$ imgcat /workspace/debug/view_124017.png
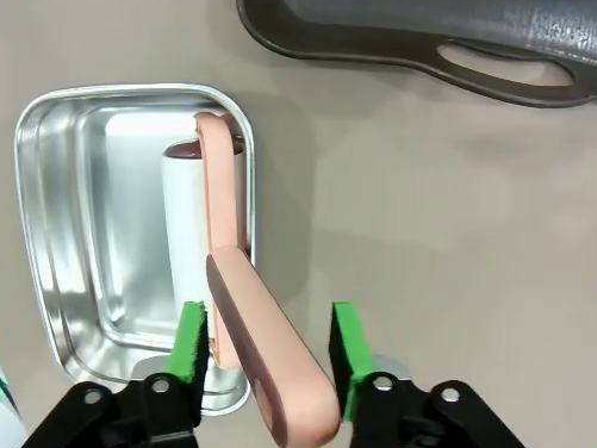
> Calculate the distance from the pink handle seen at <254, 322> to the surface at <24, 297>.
24.4 cm
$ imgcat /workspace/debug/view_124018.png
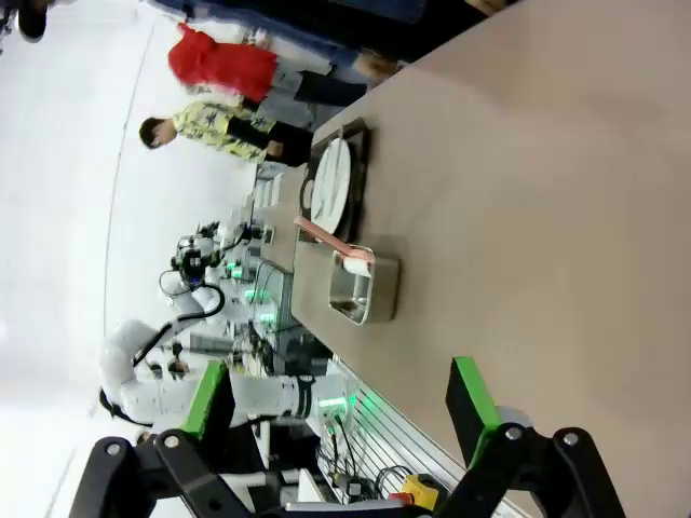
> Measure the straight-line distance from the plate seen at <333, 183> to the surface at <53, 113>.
468.5 cm
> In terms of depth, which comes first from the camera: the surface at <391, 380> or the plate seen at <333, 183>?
The surface at <391, 380>
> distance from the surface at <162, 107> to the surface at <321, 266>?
433.3 cm
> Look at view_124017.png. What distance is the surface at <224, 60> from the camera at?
22.4 cm
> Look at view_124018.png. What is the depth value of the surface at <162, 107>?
418.9 cm
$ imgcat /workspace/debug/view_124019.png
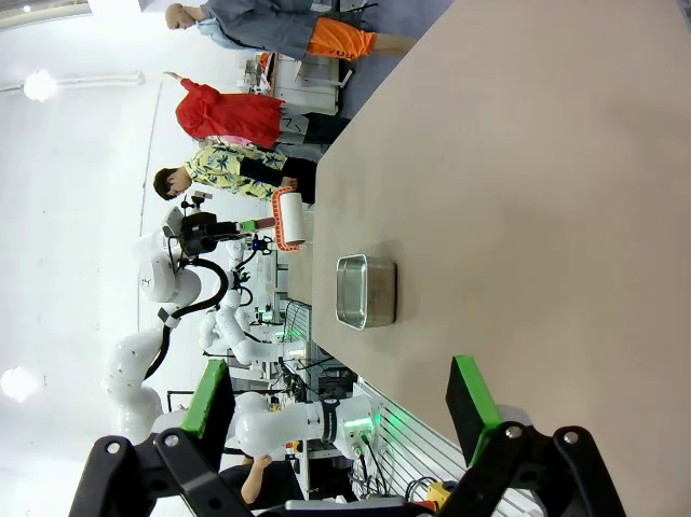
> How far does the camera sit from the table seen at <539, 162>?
32.8 cm
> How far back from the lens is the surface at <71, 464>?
394.8 cm
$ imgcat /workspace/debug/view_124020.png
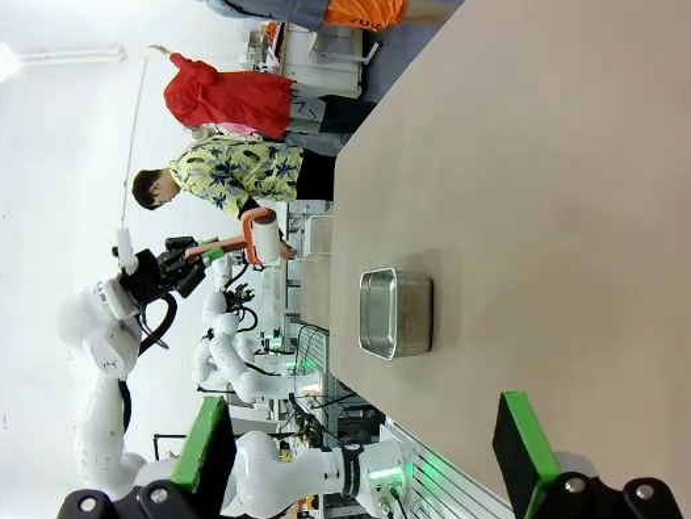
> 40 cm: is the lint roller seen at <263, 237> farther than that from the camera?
Yes
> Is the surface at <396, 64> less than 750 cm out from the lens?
Yes
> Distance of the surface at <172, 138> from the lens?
473.4 cm
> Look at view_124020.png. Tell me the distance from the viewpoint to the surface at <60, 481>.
419.1 cm
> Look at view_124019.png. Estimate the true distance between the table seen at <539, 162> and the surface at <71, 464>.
608.2 cm
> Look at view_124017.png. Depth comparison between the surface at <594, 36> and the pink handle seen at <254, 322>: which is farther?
The surface at <594, 36>
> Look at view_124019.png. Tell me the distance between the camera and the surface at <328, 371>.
233.0 cm
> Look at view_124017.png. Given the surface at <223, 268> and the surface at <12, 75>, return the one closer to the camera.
The surface at <223, 268>
